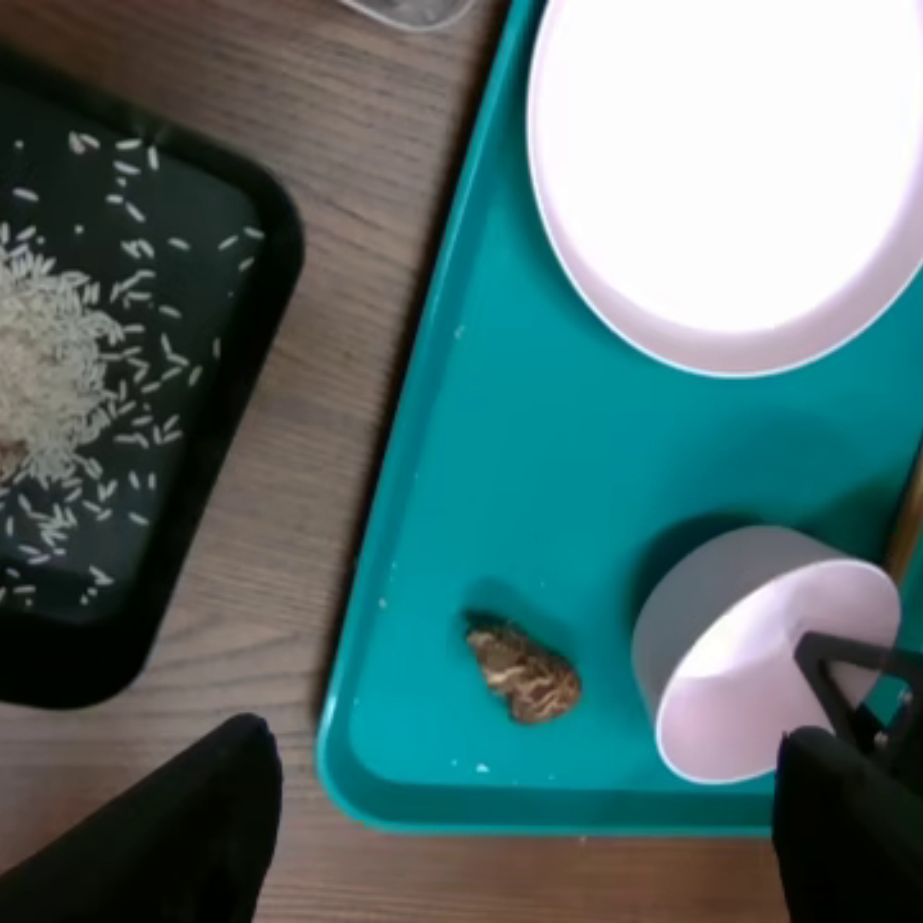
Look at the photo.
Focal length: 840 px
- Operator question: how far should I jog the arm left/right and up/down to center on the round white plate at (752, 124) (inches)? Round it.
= right by 3, then up by 2
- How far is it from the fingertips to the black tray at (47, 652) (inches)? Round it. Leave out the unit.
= 10
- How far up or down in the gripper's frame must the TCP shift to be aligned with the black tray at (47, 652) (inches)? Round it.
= down by 5
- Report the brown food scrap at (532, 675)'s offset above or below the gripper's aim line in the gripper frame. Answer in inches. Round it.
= down by 6
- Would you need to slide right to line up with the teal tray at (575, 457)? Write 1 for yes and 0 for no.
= 1
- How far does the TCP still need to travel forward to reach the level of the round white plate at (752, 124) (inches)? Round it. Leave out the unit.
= 11
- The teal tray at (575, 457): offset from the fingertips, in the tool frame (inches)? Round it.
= right by 1, then down by 3, then forward by 9
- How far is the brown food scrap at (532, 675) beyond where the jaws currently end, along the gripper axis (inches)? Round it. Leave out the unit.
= 8
